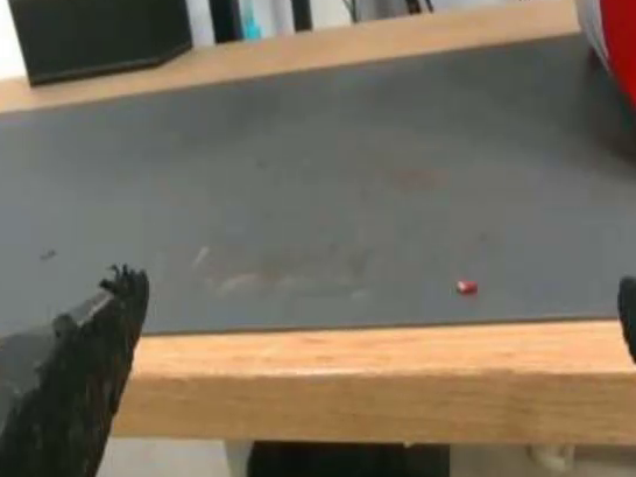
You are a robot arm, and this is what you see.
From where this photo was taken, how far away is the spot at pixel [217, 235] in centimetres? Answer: ~31.8 centimeters
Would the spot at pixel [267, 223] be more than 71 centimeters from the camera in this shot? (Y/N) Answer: N
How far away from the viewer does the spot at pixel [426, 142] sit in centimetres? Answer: ~37.4 centimeters
